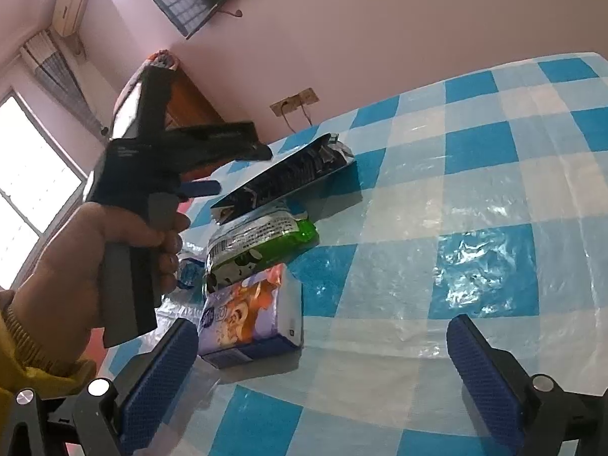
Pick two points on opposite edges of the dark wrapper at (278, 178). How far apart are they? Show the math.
True size ≈ 2.8 cm
Edges: (272, 165), (287, 195)
Apparent size = √((287 − 272)² + (195 − 165)²) = 34 px
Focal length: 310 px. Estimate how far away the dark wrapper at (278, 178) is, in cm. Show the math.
Depth = focal length × true size / apparent size = 310 × 2.8 / 34 = 25.5 cm
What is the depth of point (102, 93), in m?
2.182
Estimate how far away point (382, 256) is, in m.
0.192
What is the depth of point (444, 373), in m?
0.124
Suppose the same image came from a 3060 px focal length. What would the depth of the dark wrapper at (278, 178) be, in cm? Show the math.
Depth = focal length × true size / apparent size = 3060 × 2.8 / 34 = 252.0 cm
